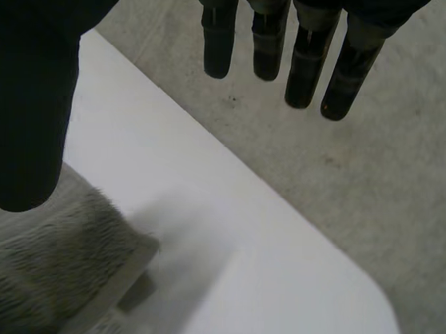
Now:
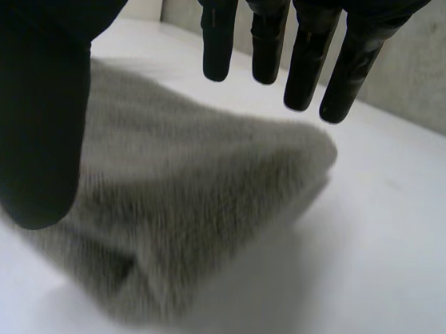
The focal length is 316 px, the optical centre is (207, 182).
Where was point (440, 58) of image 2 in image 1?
[259, 90]
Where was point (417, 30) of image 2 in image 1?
[243, 60]
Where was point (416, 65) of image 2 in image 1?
[242, 92]
